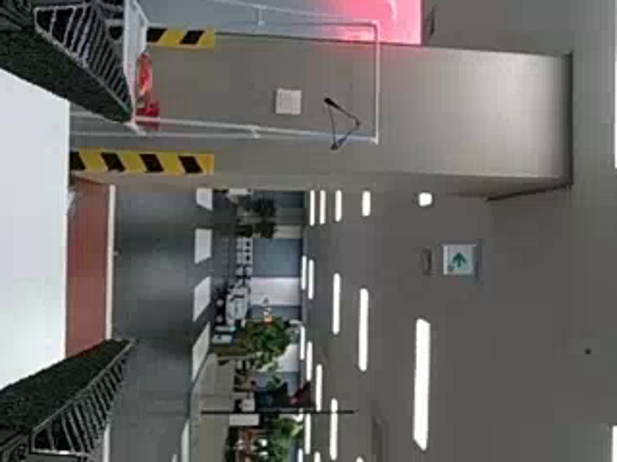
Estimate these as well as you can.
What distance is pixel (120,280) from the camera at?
3.157 m or so.
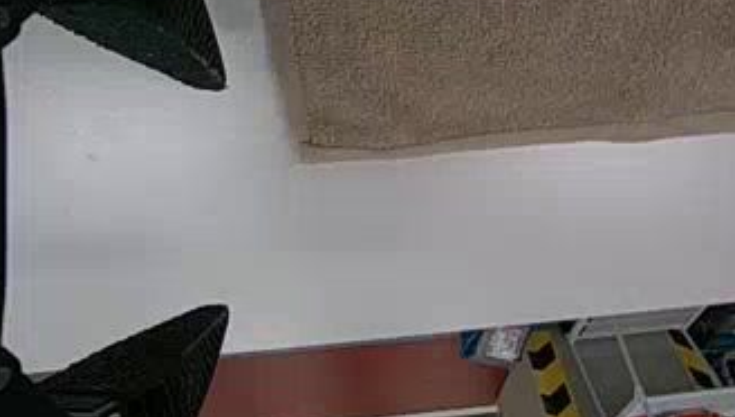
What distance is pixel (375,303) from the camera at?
0.338 m or so.
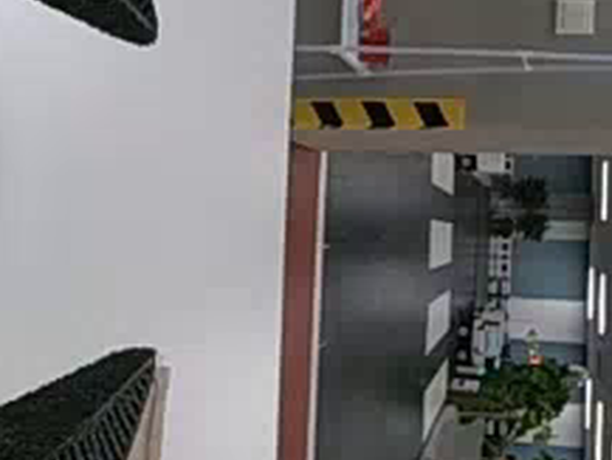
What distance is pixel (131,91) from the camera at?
0.352 m or so.
